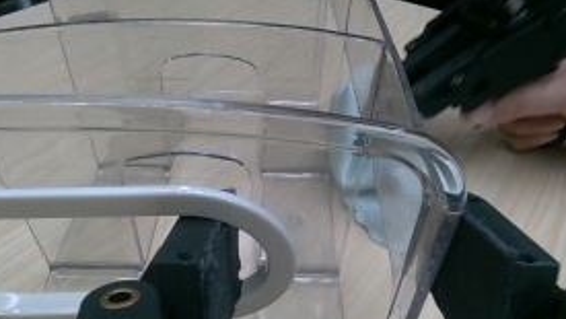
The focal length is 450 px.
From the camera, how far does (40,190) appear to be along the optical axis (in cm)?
8.0

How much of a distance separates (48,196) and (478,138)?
0.30 meters

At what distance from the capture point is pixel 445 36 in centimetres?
26.4

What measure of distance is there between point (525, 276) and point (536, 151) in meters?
0.28

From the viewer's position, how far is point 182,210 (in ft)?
0.27

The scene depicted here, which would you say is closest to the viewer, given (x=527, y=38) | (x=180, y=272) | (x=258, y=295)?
(x=180, y=272)

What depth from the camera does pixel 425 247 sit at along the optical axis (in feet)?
0.27

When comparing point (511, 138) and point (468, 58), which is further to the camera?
point (511, 138)

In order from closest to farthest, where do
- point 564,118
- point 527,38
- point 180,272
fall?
1. point 180,272
2. point 527,38
3. point 564,118

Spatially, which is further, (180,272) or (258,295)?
(258,295)

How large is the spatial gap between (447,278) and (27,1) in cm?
225.2

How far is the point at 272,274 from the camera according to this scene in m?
0.09

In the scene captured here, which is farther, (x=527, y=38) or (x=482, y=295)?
(x=527, y=38)

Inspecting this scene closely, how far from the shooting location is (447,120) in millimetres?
335

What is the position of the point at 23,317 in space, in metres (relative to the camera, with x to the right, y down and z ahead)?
(-0.058, 0.035, 0.099)

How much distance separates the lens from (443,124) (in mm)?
330

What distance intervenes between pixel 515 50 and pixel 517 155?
0.339 feet

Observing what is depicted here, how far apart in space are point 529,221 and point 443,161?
21.7 cm

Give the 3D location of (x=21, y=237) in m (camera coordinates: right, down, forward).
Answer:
(-0.142, 0.043, 0.243)

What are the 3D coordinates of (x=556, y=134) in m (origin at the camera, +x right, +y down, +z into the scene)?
(0.174, -0.016, 0.280)

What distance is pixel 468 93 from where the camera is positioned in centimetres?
23.6

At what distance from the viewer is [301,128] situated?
0.236 ft
